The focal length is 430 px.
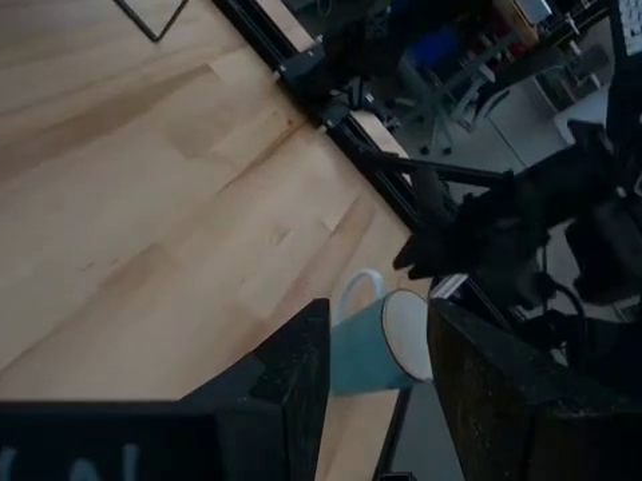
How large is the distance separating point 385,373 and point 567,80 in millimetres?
5676

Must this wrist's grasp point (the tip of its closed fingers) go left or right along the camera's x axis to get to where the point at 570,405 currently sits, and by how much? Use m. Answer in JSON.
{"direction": "right", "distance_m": 0.017}

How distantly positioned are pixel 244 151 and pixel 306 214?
0.115 meters

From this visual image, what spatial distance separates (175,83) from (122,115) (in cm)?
10.0

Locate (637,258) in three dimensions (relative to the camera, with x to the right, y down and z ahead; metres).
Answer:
(0.234, 0.013, 0.305)

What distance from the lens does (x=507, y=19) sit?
7.028 ft

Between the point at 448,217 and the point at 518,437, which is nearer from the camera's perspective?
the point at 518,437

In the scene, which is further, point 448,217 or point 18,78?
point 18,78

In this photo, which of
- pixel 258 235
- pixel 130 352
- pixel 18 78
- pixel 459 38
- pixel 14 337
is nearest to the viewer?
pixel 14 337

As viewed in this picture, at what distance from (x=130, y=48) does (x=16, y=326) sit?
1.125 ft

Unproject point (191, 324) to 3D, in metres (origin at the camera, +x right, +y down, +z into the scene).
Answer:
(-0.120, 0.078, 0.409)

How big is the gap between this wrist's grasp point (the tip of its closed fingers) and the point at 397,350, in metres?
0.309

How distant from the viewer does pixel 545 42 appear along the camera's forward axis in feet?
8.453

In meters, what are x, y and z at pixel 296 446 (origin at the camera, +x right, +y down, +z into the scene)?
(-0.004, 0.032, 0.066)

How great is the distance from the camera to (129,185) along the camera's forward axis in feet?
1.416

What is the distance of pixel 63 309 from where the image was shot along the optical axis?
345mm

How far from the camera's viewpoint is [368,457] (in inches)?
18.70

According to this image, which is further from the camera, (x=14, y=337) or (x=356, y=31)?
(x=356, y=31)

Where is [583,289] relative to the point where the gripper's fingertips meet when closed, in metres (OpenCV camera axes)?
(0.191, 0.018, 0.220)

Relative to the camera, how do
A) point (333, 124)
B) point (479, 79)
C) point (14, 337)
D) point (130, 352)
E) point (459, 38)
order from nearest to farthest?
point (14, 337) → point (130, 352) → point (333, 124) → point (459, 38) → point (479, 79)

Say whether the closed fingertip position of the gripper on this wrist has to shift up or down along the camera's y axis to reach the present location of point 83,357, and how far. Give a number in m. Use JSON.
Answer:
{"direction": "down", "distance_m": 0.069}

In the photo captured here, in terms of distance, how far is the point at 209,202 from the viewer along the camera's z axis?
488mm

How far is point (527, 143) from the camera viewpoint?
15.556 ft

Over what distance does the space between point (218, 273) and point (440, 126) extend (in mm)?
3051

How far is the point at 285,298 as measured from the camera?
1.634 feet

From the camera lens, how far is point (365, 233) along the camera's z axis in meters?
0.663

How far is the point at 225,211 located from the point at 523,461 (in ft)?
1.517
